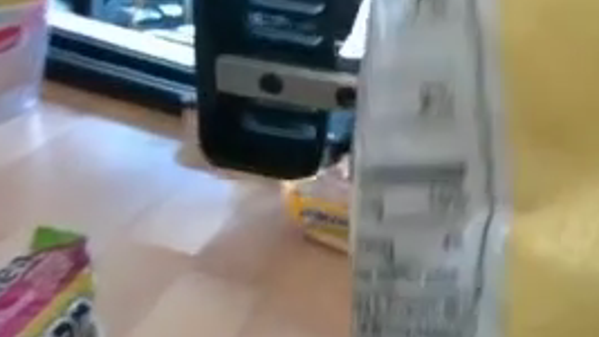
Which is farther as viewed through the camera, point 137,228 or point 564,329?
point 137,228

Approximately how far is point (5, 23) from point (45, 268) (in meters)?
0.336

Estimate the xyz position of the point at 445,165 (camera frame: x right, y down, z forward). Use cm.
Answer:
(1.4, 0.0, 6.6)

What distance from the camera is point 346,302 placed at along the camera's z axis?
42.6cm

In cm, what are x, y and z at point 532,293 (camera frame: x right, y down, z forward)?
(2.0, 1.1, 6.0)

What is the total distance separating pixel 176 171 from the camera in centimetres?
54.0

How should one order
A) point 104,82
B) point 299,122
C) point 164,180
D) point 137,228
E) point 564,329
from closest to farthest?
point 564,329, point 299,122, point 137,228, point 164,180, point 104,82

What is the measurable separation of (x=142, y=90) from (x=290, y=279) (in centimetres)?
26.0

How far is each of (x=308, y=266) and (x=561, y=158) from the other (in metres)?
0.396

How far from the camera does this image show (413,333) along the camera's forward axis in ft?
0.220

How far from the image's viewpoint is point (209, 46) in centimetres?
19.9

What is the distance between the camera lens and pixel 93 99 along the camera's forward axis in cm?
62.4

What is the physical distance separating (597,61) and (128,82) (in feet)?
1.953

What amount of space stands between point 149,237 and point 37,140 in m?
0.140

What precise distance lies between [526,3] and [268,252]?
0.405 meters

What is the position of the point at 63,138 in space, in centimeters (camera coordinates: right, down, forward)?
(-16.0, -1.9, 55.5)

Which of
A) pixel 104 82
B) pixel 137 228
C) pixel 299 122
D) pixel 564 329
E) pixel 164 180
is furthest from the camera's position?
pixel 104 82

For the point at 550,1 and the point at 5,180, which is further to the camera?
the point at 5,180

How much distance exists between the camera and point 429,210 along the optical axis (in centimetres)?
6.7

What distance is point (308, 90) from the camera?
198mm

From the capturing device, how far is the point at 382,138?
0.072m

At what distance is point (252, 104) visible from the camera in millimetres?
206

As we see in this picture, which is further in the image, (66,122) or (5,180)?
(66,122)
